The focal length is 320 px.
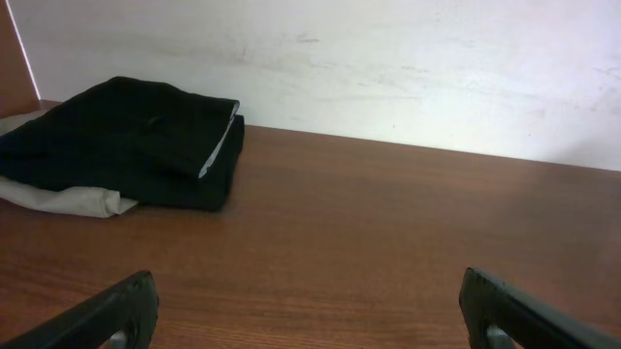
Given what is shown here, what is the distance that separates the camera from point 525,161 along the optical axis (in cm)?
62.6

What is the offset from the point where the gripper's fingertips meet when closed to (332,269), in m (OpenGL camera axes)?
(0.022, -0.064, -0.230)

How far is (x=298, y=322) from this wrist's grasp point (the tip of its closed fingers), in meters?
0.198

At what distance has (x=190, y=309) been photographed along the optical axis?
0.880 feet

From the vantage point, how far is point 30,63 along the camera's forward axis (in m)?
0.595

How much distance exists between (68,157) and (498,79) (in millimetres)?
669

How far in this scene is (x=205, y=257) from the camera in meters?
0.320

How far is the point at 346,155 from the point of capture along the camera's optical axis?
0.558 meters

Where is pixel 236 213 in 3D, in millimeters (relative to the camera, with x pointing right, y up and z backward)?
(-92, -47, -386)

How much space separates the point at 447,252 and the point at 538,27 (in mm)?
425

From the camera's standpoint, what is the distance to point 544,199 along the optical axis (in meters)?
0.504

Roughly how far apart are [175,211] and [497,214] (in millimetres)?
436

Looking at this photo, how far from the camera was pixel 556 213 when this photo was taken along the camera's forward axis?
47.0 centimetres

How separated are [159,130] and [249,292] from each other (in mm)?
283

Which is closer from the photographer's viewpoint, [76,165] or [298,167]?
[76,165]

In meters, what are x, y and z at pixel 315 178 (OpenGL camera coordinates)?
(0.006, -0.005, -0.478)

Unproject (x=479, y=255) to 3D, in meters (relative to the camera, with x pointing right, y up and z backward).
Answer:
(0.199, -0.095, -0.371)

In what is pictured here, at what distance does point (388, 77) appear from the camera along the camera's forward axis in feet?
1.866

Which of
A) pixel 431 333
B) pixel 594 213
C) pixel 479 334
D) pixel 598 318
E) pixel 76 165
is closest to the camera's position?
pixel 479 334

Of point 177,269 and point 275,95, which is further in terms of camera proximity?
point 275,95

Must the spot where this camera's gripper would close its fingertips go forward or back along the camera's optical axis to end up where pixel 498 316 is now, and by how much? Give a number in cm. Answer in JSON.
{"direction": "back", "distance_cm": 1.8}

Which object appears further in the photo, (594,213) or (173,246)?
(594,213)

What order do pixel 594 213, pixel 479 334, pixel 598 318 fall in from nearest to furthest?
pixel 479 334, pixel 598 318, pixel 594 213

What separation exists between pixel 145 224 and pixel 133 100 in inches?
10.71

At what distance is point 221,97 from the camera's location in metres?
0.606

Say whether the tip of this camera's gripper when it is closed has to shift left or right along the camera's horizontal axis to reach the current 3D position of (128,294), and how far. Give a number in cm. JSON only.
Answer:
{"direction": "left", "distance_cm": 4.6}

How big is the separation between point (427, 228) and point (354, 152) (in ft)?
0.702
